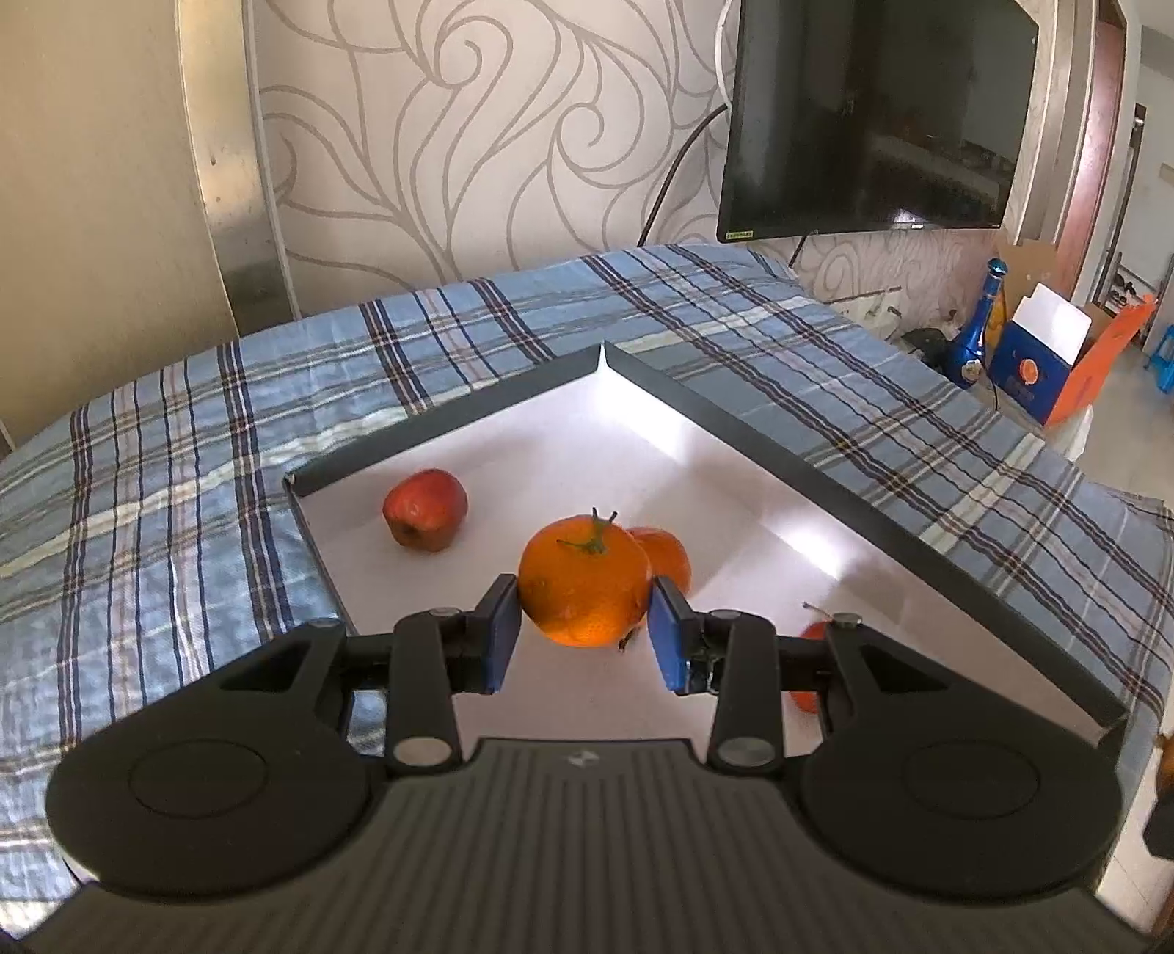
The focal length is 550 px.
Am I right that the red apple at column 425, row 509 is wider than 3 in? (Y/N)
N
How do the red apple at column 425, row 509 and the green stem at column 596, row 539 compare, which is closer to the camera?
green stem
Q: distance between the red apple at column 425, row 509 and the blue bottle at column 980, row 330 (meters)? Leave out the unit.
1.232
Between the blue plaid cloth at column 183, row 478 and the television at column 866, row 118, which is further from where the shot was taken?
television
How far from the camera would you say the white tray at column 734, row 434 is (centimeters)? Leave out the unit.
23.5
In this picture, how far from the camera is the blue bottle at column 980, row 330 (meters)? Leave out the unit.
0.955
